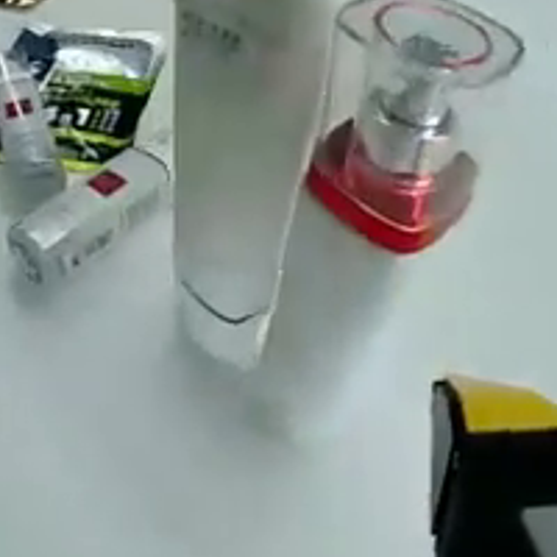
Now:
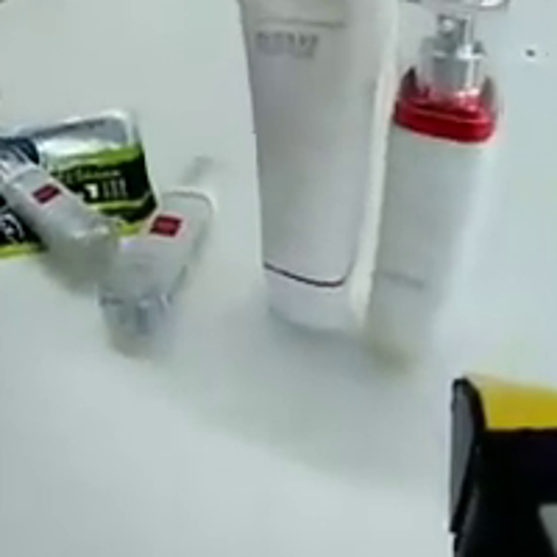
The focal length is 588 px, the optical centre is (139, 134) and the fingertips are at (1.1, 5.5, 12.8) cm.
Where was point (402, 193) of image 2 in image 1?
[303, 262]
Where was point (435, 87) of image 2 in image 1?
[373, 154]
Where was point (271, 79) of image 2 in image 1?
[187, 69]
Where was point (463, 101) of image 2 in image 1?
[395, 181]
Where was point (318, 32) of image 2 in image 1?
[244, 31]
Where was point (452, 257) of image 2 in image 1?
[351, 357]
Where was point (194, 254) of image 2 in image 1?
[128, 222]
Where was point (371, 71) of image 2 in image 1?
[303, 101]
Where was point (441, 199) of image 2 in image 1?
[345, 288]
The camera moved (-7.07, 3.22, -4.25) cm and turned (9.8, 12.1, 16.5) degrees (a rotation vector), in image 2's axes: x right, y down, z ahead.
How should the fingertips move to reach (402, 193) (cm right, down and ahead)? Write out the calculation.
Same point in image 1: (303, 262)
Lens distortion: too large to triangulate
Depth ≈ 19.6 cm
Right of the camera ≈ 9.5 cm
Down from the camera ≈ 2.1 cm
Offset = (right, down, depth) - fingertips = (9.5, 2.1, 19.6) - (1.1, 5.5, 12.8) = (8.4, -3.4, 6.8) cm
Would closing now pinch that exact spot? no
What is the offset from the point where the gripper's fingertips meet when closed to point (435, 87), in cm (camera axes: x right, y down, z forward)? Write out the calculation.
Same point in image 1: (373, 154)
Lens distortion: too large to triangulate
Depth ≈ 17.8 cm
Right of the camera ≈ 9.9 cm
Down from the camera ≈ -1.6 cm
Offset = (right, down, depth) - fingertips = (9.9, -1.6, 17.8) - (1.1, 5.5, 12.8) = (8.8, -7.1, 5.0) cm
Would closing now pinch that exact spot? no
